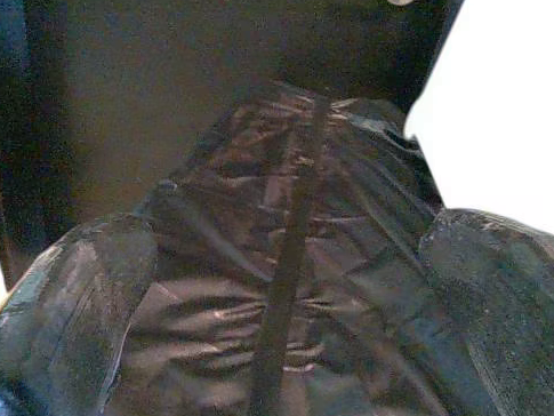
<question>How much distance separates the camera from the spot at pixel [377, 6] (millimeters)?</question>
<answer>~775 mm</answer>
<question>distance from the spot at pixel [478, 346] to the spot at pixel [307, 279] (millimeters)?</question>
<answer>~205 mm</answer>
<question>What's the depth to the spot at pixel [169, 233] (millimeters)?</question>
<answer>~297 mm</answer>
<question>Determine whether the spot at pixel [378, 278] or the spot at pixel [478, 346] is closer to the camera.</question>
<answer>the spot at pixel [478, 346]</answer>
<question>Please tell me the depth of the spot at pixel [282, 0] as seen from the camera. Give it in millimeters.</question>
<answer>~798 mm</answer>
